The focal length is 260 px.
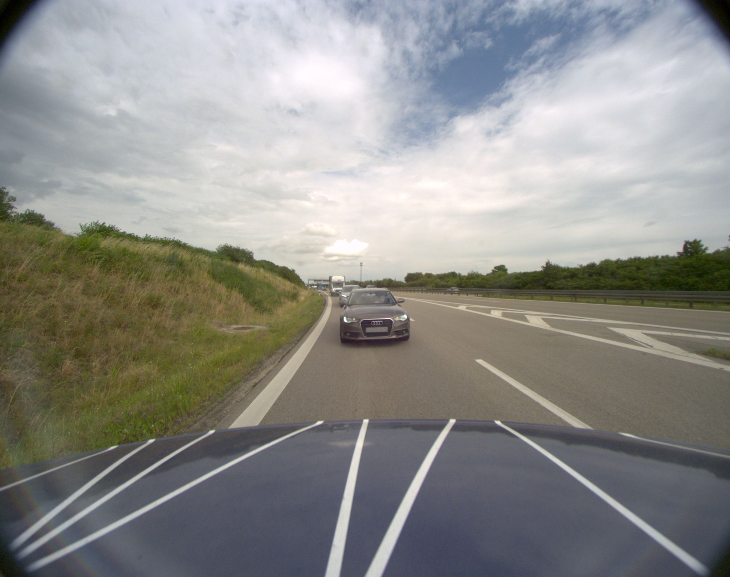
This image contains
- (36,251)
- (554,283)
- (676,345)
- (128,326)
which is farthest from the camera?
(554,283)

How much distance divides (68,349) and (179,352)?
2.06m

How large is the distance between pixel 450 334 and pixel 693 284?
1423 inches

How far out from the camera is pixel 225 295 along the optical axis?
1505cm

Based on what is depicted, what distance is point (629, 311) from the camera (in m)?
13.3

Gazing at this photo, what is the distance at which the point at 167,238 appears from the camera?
28285 millimetres

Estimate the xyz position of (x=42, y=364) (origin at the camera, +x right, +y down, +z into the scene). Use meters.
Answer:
(-6.04, 1.36, 4.78)

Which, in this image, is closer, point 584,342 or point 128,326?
point 584,342

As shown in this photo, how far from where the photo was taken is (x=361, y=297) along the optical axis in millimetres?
8357

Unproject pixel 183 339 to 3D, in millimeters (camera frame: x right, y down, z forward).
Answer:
(-5738, 1508, 8021)

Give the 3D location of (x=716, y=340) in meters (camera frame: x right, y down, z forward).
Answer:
(9.07, 1.26, 6.65)

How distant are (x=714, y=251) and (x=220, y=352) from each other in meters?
46.4

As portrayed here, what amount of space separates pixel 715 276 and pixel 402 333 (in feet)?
126

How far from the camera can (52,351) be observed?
5333mm

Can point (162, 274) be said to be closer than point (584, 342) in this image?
No

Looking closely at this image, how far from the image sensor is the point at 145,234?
90.4 feet

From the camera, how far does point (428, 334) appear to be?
8517 millimetres

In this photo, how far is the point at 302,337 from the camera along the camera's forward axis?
9.00 metres

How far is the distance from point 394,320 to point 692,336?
8402 mm

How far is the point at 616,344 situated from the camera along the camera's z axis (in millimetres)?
6423

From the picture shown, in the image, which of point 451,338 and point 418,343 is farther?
point 451,338

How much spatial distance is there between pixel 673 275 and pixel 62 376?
154 ft

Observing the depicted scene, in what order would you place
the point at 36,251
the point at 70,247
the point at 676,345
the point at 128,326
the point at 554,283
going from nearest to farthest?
the point at 676,345 → the point at 128,326 → the point at 36,251 → the point at 70,247 → the point at 554,283
